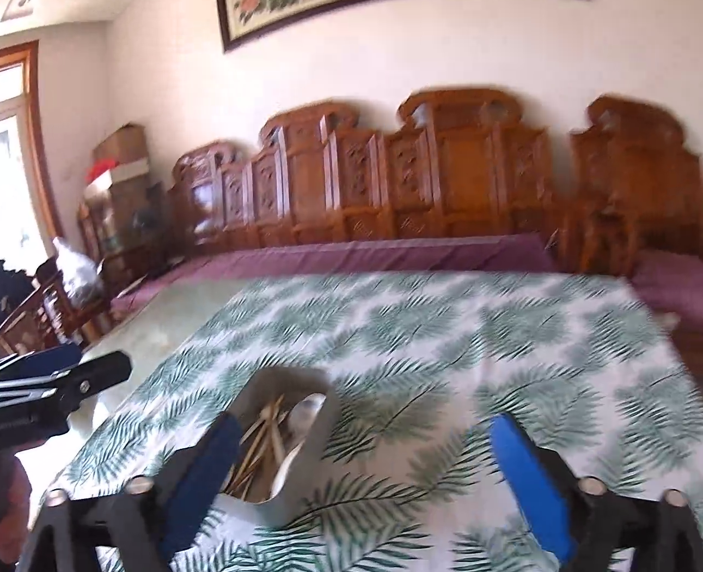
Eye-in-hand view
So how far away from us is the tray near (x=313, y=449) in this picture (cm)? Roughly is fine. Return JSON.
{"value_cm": 33}
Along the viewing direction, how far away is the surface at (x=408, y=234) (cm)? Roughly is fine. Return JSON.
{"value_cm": 140}
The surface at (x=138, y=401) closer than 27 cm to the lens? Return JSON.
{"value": false}
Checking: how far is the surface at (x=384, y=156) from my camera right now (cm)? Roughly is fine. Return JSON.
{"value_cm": 137}
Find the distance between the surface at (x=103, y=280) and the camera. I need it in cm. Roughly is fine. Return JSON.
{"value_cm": 151}
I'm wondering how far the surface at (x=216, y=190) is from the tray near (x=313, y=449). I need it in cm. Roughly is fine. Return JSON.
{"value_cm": 174}
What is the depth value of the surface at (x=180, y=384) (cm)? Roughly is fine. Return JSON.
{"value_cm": 53}
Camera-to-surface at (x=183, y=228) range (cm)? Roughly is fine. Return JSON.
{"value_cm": 189}
